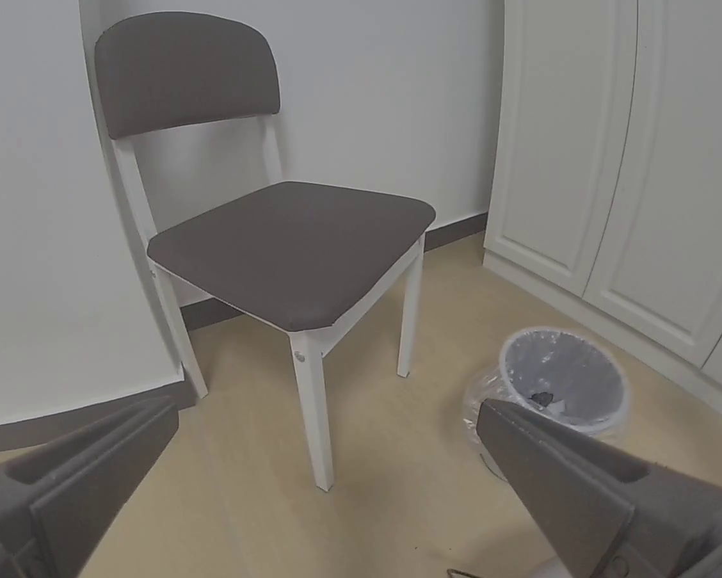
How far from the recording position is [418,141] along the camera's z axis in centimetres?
105.6

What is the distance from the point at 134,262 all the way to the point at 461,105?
1161 millimetres

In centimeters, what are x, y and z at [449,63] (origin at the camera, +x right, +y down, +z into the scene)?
(32.3, -76.3, 96.9)

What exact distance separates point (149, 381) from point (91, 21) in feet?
2.363

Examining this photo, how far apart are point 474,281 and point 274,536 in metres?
0.974

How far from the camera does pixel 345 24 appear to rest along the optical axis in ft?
2.391

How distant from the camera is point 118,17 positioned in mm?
444

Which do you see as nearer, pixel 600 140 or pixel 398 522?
pixel 398 522

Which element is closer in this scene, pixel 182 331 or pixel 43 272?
pixel 43 272

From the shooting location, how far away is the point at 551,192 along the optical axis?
2.920 ft

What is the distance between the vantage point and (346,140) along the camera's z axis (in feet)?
2.996

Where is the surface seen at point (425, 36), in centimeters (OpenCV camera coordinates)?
(22.8, -79.5, 87.0)

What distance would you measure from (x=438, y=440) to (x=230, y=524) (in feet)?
1.432

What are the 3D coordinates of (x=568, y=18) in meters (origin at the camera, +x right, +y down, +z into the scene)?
(0.570, -0.673, 0.620)

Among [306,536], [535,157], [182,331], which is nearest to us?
[306,536]

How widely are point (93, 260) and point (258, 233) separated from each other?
299 mm

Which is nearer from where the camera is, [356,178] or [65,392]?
[65,392]

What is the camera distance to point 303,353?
372mm

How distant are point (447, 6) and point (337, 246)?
39.76 inches

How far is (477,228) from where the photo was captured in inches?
57.91

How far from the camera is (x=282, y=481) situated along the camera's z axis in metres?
0.595

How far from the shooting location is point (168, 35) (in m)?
0.389

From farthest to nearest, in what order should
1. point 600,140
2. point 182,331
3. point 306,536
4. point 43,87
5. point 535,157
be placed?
point 535,157, point 600,140, point 182,331, point 306,536, point 43,87
